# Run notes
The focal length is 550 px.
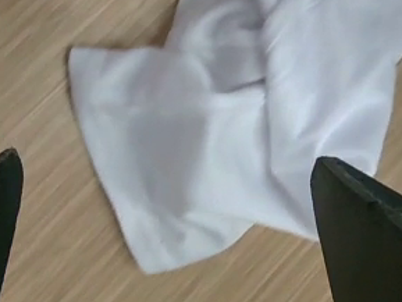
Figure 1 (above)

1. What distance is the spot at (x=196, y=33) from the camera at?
It's 0.283m away.
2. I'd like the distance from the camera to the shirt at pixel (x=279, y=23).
Approximately 0.264m.
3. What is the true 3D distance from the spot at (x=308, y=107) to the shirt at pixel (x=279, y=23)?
Straight line: 0.048m.
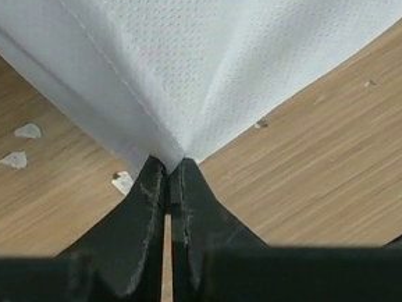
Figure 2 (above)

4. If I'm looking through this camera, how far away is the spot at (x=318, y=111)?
Its depth is about 0.193m.
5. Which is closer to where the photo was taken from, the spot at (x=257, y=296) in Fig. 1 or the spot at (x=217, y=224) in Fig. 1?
The spot at (x=217, y=224) in Fig. 1 is nearer.
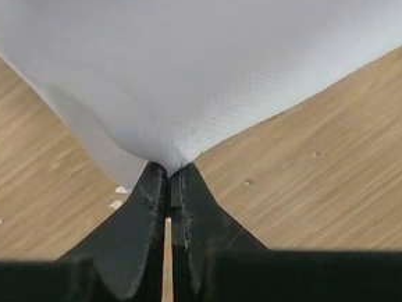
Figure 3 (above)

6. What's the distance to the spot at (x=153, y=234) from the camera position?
The spot at (x=153, y=234) sits about 0.093m away.
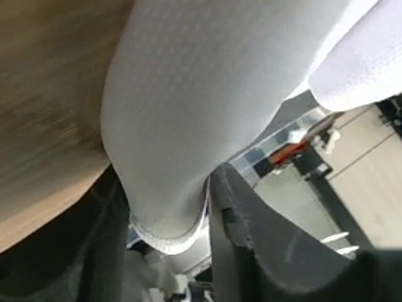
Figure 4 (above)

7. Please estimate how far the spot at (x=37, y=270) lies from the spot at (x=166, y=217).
It comes to 0.067m.
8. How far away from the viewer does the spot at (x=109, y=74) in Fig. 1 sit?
Depth: 0.274m.
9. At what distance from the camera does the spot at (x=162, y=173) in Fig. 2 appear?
Looks like 0.131m.
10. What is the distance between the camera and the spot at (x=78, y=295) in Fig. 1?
The depth is 0.326m.
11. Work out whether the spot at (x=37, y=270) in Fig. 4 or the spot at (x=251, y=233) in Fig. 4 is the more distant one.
The spot at (x=251, y=233) in Fig. 4 is the more distant one.
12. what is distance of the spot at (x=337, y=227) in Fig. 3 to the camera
Somewhere near 0.388m.
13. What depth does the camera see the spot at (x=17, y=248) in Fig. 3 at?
The camera is 0.283m from the spot at (x=17, y=248) in Fig. 3.
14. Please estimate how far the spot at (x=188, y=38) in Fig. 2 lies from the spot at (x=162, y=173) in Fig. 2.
The distance is about 0.033m.
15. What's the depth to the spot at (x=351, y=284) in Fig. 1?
0.124m, roughly.
